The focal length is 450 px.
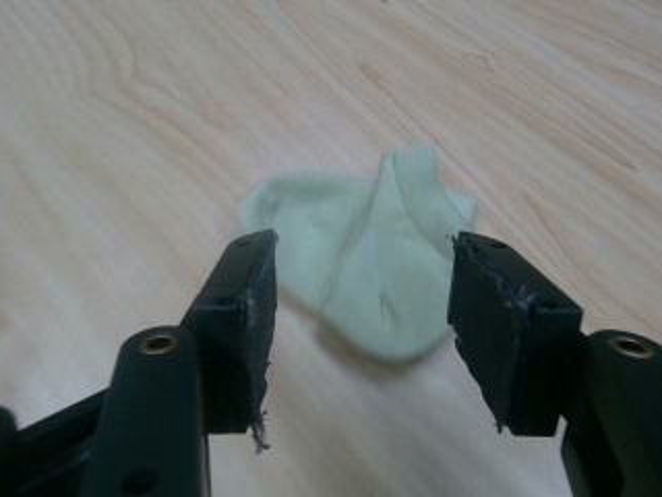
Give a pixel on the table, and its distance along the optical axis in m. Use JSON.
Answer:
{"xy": [92, 125], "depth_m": 0.228}

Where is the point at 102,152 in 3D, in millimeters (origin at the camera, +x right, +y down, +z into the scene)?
(-114, -48, 220)

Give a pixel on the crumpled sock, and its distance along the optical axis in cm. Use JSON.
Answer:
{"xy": [369, 261], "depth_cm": 19.7}

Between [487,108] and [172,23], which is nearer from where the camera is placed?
[487,108]

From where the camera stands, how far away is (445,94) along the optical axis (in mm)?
250

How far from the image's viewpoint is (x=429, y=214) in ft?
0.690

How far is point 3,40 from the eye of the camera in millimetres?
256

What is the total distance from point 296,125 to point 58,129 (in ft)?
0.400

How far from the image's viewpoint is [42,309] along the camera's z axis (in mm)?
180

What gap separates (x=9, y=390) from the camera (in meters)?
0.164

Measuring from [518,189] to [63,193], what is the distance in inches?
8.55

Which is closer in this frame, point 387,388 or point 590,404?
point 590,404

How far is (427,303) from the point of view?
18.9 centimetres

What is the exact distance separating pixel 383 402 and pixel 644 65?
25.9 cm

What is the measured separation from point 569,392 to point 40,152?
0.244 meters

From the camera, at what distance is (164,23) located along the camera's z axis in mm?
270

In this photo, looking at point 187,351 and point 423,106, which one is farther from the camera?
point 423,106

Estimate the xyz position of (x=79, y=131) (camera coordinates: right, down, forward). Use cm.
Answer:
(-12.9, -6.0, 22.6)

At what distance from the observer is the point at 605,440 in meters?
0.063
